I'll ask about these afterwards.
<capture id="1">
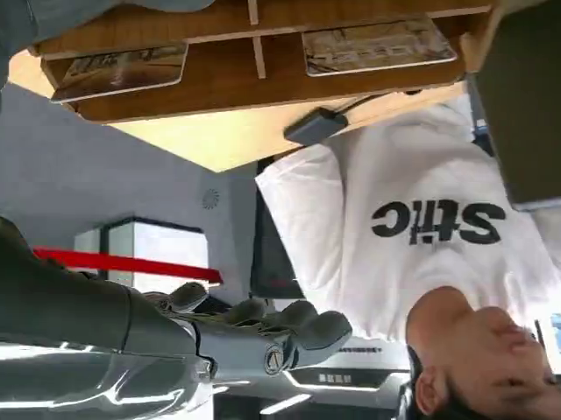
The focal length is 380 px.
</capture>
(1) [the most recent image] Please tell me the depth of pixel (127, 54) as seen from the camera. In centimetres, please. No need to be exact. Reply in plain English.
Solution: Estimated at 16 cm.
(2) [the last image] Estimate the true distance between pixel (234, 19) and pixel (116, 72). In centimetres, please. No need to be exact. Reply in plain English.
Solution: They're about 5 cm apart.
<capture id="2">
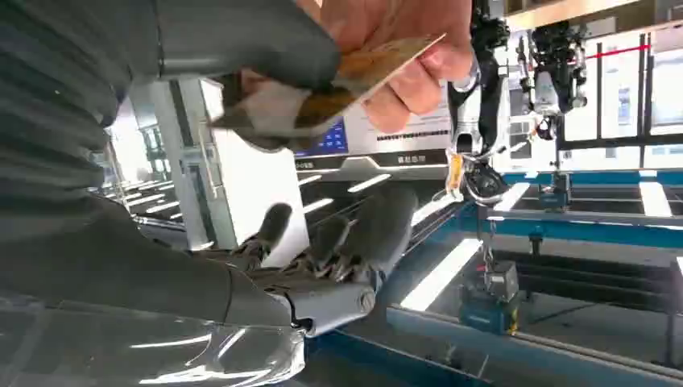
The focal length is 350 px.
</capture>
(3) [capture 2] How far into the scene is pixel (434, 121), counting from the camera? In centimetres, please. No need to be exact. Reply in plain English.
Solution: Close to 703 cm.
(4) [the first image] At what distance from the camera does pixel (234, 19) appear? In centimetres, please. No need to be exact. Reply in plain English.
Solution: It's about 16 cm away.
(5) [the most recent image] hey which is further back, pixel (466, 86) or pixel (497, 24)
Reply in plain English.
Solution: Pixel (497, 24) is deeper.
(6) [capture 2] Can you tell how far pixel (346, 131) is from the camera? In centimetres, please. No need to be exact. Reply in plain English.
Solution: It's about 803 cm away.
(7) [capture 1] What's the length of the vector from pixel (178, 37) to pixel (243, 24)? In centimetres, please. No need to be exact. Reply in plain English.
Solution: Somewhere around 3 cm.
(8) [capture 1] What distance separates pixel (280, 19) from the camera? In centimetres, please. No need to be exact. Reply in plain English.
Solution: Maybe 16 cm.
